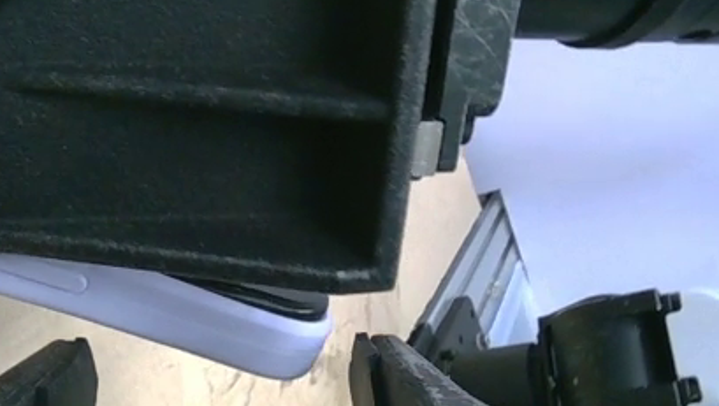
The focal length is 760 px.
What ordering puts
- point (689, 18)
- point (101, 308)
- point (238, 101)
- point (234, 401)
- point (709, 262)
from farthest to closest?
point (709, 262)
point (234, 401)
point (689, 18)
point (101, 308)
point (238, 101)

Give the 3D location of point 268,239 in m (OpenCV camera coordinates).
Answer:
(-0.012, 0.005, 0.099)

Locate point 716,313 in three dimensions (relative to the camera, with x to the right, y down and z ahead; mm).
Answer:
(177, 56, 400)

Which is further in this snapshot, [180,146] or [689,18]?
[689,18]

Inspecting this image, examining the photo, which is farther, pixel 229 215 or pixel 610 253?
pixel 610 253

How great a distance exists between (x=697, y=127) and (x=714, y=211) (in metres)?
0.077

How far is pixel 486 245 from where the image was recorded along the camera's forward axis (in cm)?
68.2

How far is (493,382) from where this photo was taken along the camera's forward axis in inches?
17.97

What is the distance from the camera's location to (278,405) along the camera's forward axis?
13.21 inches

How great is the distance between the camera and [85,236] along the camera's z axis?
9.6 cm

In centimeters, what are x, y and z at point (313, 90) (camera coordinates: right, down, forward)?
(-0.6, -1.4, 9.4)

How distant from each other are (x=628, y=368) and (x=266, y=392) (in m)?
0.196

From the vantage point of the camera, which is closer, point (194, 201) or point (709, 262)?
point (194, 201)

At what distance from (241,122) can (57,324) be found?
16.5cm

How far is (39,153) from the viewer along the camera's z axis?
9.3 centimetres

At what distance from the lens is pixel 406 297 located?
50.2 cm

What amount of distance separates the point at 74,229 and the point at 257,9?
3.7cm

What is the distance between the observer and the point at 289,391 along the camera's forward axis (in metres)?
0.346

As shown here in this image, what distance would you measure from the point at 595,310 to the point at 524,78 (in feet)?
1.049

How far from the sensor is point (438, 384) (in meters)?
0.115

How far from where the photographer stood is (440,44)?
0.382 feet

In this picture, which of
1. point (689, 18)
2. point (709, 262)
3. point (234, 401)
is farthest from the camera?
point (709, 262)

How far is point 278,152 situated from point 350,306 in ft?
1.082
